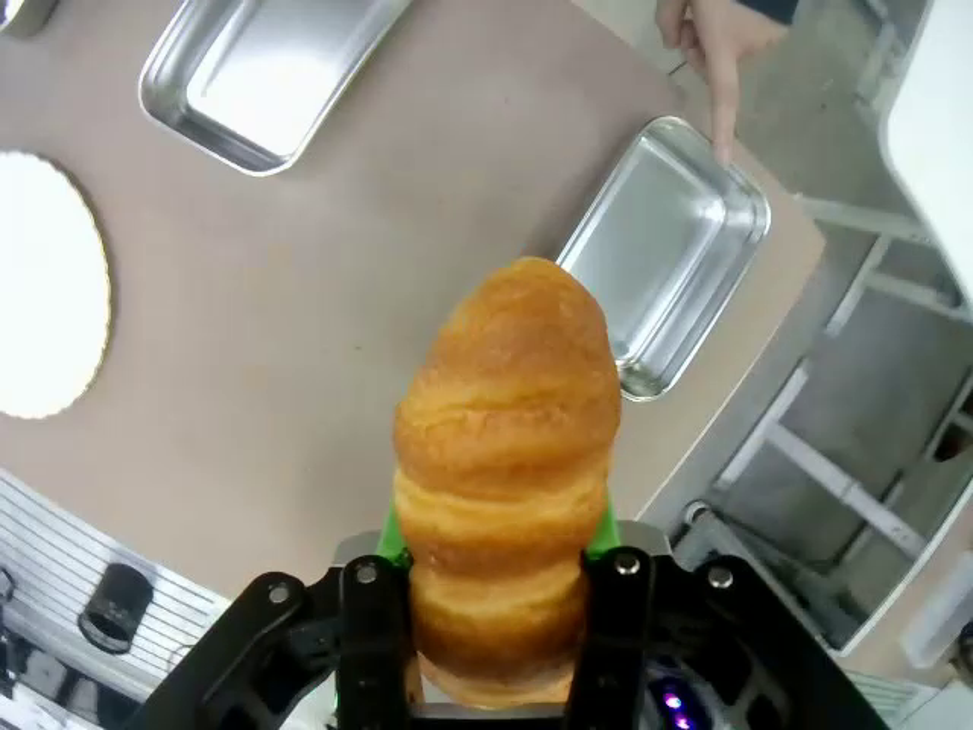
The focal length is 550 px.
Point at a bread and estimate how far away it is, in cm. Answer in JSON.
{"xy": [508, 411], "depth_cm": 9.8}
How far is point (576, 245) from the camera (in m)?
0.397
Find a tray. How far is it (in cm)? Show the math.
Pixel: (663, 244)
Edges: (586, 215), (726, 304)
Apparent size = √((726 - 586)² + (304 - 215)²) = 166 px
True size ≈ 12.2 cm
Depth = focal length × true size / apparent size = 550 × 12.2 / 166 = 40.4 cm
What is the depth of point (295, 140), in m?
0.339
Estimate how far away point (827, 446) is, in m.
1.549
